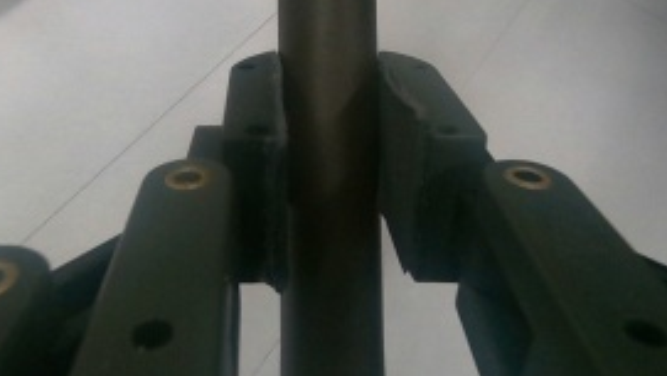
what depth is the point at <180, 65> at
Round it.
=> About 23 cm.
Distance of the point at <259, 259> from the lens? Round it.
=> The camera is 9 cm from the point at <259, 259>.
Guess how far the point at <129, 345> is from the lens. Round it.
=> 5 cm from the camera.
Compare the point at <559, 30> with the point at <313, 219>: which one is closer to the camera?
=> the point at <313, 219>
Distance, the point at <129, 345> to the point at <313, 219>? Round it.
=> Around 5 cm.
